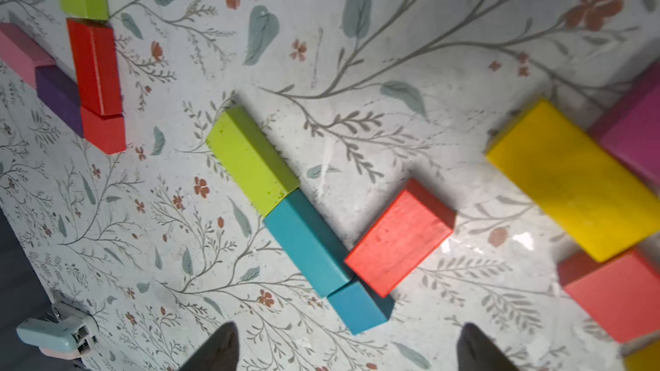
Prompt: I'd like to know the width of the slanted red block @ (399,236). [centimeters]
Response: 3.0cm

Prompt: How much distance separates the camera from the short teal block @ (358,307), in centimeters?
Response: 17.6cm

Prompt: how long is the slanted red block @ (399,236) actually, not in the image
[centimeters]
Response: 6.1cm

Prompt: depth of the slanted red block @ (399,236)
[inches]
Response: 5.9in

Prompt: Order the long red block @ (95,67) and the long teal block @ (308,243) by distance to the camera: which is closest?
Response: the long teal block

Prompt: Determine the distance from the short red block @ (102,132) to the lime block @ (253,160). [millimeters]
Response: 153mm

